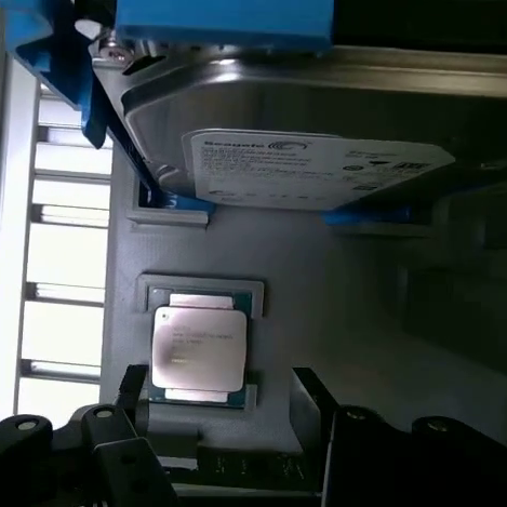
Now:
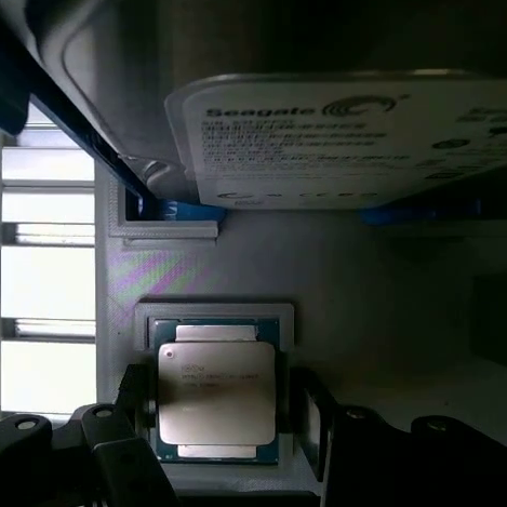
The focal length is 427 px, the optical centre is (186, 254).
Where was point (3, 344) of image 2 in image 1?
[26, 303]
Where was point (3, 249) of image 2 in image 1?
[32, 225]
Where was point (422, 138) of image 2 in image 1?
[332, 164]
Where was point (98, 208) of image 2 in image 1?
[113, 196]
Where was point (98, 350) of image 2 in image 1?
[106, 312]
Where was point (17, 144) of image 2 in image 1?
[48, 140]
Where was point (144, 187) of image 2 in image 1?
[154, 182]
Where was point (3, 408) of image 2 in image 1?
[23, 356]
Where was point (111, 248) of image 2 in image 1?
[122, 229]
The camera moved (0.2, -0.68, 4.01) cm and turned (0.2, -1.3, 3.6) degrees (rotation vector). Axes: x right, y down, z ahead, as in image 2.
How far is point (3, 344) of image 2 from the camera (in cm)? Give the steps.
Same point in image 1: (26, 303)
Lens distortion: small
Without the rotation = (26, 303) rotated by (-0.2, 1.3, -3.6) degrees = (40, 314)
Shift in x = 40 - 3 = 37 px
Pixels from centre = 40 - 186 = -146 px
Depth = (focal length * move right - pixels from centre * move ahead) / shift = (427 * 0.2 - (-146) * 4.01) / 37 = (85.4 - (-585.46)) / 37 = 670.86 / 37 = 18.1 cm
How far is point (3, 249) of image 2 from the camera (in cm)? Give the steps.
Same point in image 1: (32, 225)
Lens distortion: small
Without the rotation = (32, 225) rotated by (-0.2, 1.3, -3.6) degrees = (41, 236)
Shift in x = 41 - 3 = 38 px
Pixels from centre = 41 - 186 = -145 px
Depth = (focal length * move right - pixels from centre * move ahead) / shift = (427 * 0.2 - (-145) * 4.01) / 38 = (85.4 - (-581.45)) / 38 = 666.85 / 38 = 17.5 cm
